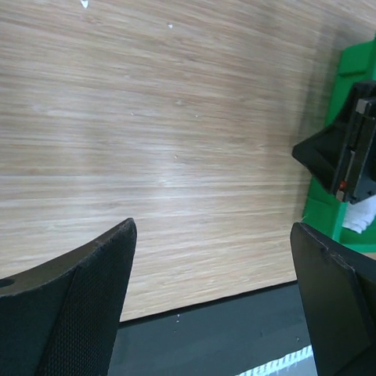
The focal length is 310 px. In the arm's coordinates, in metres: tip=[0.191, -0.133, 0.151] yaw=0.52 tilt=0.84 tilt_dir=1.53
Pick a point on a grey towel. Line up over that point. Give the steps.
Grey towel: pixel (363, 218)
Spot straight below the gripper: (134, 184)
Offset right in the image ≈ 0.250 m
Offset up in the image ≈ -0.055 m
Image right, in the arm's axes = (cos(yaw), sin(yaw)) = (cos(0.52), sin(0.52)) = (0.868, 0.497)
Image up, in the arm's axes = (-sin(yaw), cos(yaw)) = (-0.497, 0.868)
Move = offset right * image right + offset up * image up = 0.250 * (0.868, 0.497) + (-0.055) * (-0.497, 0.868) = (0.244, 0.077) m
New position = tip + move = (0.191, -0.133) + (0.244, 0.077) = (0.435, -0.056) m
Distance to move = sqrt(0.244^2 + 0.077^2) = 0.256 m
Already lined up (within 0.02 m)? 0.256 >= 0.02, so no
